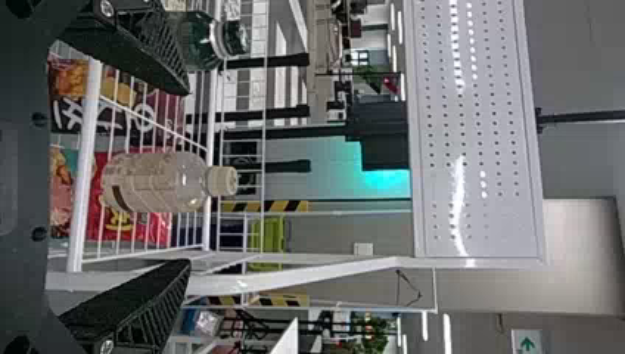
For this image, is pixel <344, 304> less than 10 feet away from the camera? yep
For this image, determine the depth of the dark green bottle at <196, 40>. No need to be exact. 1 foot
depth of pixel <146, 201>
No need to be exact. 1 foot
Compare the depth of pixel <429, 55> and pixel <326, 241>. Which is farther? pixel <326, 241>
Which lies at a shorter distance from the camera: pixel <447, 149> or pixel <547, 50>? pixel <447, 149>
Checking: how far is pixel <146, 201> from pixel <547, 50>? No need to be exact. 10 feet
